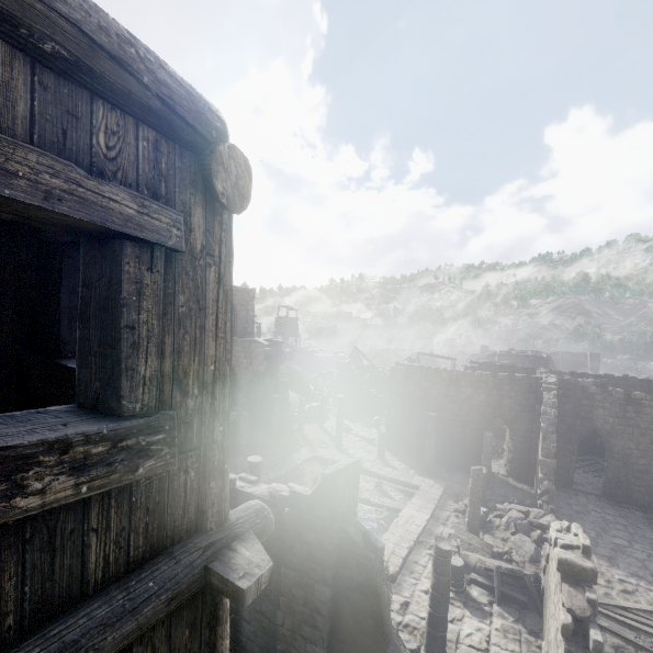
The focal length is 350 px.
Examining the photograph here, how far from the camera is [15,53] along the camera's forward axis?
4.63 ft

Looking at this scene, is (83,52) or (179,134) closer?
(83,52)

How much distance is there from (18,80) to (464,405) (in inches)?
1073

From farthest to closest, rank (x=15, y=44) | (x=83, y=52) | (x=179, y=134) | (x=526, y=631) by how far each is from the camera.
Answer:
1. (x=526, y=631)
2. (x=179, y=134)
3. (x=83, y=52)
4. (x=15, y=44)

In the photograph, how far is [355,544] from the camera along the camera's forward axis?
7.93 m

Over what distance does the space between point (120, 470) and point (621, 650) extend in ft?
53.0

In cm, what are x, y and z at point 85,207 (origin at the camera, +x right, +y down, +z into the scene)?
(-105, -51, 152)

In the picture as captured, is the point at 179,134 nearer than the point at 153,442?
No

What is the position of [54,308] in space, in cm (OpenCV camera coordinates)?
(-235, -15, 302)

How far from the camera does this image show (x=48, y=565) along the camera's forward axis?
155cm

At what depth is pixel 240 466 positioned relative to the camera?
2096 cm

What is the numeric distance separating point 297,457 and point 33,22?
24.6m

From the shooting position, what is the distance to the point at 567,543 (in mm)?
8920

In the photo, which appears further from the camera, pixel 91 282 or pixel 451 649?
pixel 451 649

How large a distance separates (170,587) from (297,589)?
26.1 feet

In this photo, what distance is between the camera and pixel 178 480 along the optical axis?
84.4 inches

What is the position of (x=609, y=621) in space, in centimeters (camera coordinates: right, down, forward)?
(930, 971, 1156)

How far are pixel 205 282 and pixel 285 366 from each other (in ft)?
139

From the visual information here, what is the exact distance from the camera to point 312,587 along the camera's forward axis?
8.12 meters

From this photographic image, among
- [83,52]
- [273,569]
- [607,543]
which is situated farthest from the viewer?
[607,543]

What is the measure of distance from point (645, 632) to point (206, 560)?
16.6 meters

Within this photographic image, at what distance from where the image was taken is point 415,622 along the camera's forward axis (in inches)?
440

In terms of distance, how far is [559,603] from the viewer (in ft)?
27.6
